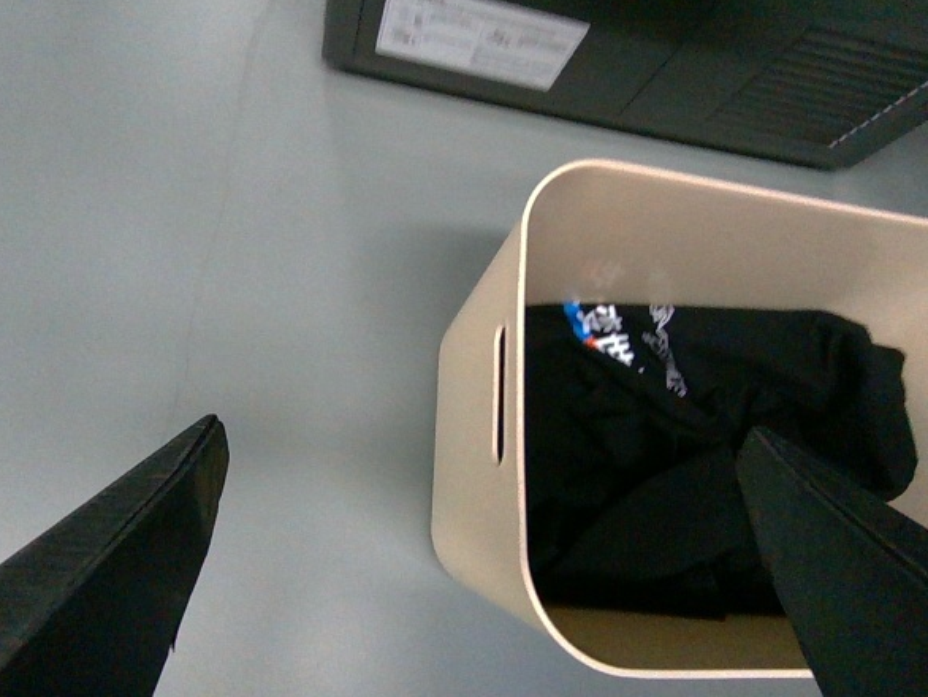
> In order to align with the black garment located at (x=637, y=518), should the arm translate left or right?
right
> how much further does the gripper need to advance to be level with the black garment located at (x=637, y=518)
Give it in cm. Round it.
24
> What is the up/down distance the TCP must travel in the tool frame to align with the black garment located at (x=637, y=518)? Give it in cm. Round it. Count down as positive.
+28
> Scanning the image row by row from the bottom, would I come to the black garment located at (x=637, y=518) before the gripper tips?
yes
